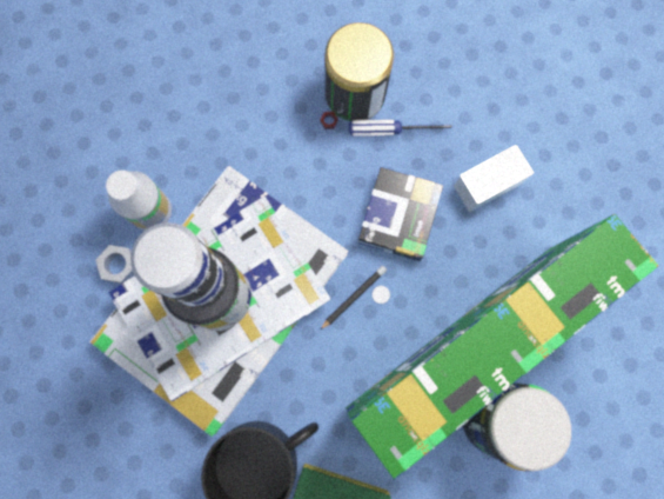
Which lies at the greater depth: pixel [455, 341] or the book @ [266, 317]?
book @ [266, 317]

Which lies at the greater depth: the screwdriver @ [384, 127] or the box @ [497, 343]?
screwdriver

What's the camera's distance to the mug @ [252, 471]? Report lengths in mm. Leave out the unit.
721

